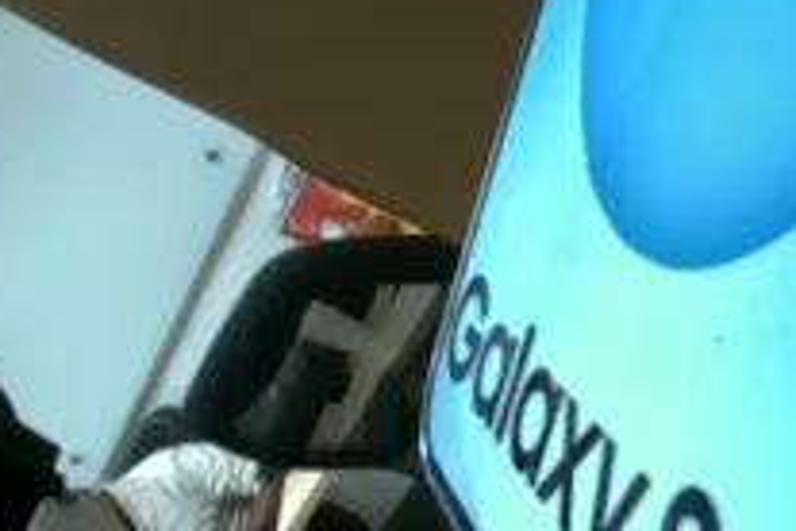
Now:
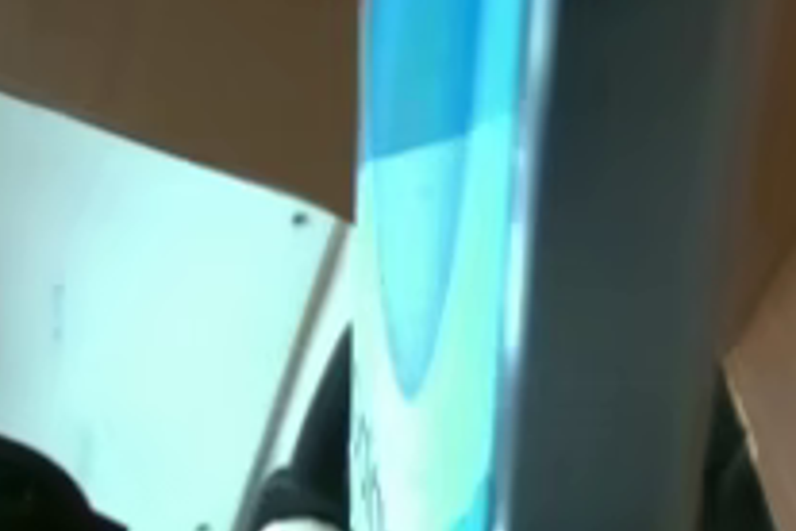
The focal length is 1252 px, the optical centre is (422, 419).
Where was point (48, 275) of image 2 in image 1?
out of view
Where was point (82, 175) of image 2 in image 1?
out of view
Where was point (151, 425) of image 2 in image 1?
[37, 349]
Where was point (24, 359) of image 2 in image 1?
out of view
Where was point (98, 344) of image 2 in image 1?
out of view
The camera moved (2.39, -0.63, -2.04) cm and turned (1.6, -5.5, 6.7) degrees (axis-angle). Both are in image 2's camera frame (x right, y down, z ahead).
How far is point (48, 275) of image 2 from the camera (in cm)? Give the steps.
In image 1: out of view, so can't triangulate
Estimated depth ≈ 268.3 cm
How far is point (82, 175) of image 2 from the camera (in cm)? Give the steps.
In image 1: out of view, so can't triangulate
Estimated depth ≈ 259.4 cm
